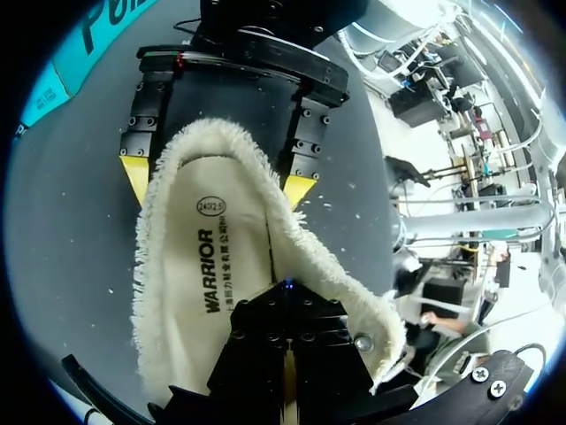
The spot at pixel column 309, row 61: more than 160 mm from the lens or not? Write 1 for yes and 0 for no. 0
Camera distance of the spot at pixel column 187, row 205? [mm] Roughly 96 mm.
Distance of the cream printed insole at column 213, row 293 from the lens? [mm] Roughly 100 mm.
